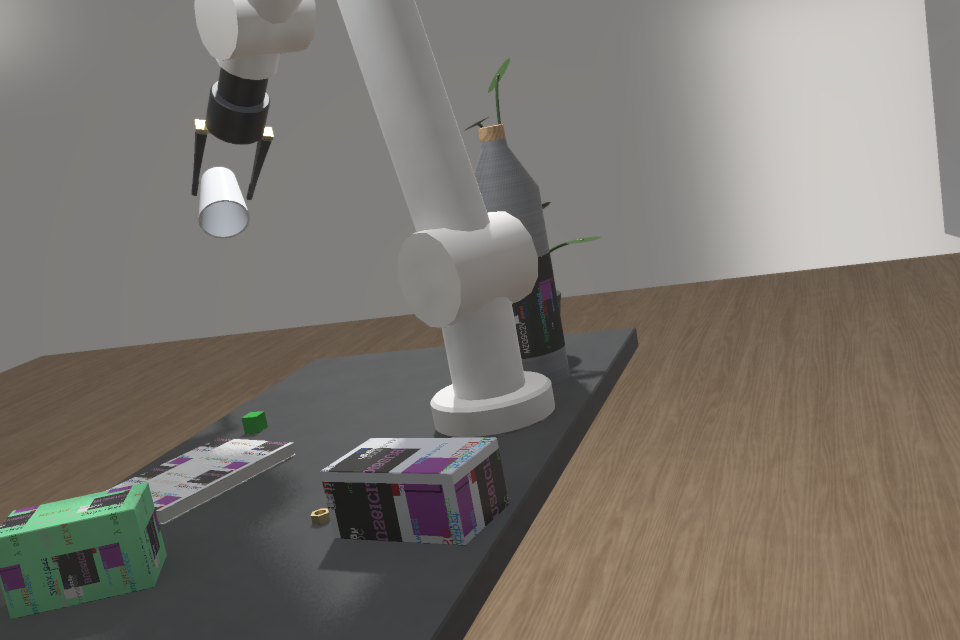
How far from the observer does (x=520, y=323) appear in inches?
47.66

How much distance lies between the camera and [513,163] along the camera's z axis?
1.20 meters

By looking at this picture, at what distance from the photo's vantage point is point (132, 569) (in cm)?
85.2

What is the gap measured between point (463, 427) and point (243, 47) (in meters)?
0.54

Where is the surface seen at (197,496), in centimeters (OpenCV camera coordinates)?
(-28.3, 17.7, 103.8)

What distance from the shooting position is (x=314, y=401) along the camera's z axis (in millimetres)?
1362

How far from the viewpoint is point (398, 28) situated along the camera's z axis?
107.0 cm

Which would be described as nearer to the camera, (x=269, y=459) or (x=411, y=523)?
(x=411, y=523)

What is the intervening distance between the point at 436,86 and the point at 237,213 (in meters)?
0.52

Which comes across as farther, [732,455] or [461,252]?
[732,455]

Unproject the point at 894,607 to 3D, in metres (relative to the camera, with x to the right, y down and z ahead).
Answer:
(0.829, 0.575, 2.073)

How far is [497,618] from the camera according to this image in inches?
91.32

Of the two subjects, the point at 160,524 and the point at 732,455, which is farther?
the point at 732,455

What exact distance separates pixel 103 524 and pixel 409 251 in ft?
1.36

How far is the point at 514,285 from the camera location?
3.594 feet

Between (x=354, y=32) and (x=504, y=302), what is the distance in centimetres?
32.3

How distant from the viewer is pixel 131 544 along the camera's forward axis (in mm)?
848
